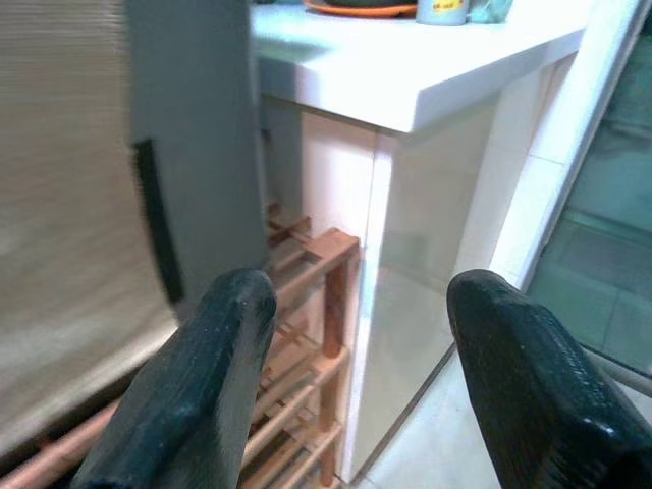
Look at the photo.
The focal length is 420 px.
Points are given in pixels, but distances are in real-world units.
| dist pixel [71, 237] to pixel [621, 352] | 121.0 cm |
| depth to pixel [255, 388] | 8.7 cm |
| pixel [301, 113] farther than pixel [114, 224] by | 18.6 cm |
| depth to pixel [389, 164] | 35.8 cm |
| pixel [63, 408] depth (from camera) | 21.7 cm |
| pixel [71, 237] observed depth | 17.9 cm |
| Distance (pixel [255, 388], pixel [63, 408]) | 18.7 cm |
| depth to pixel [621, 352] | 101.6 cm |
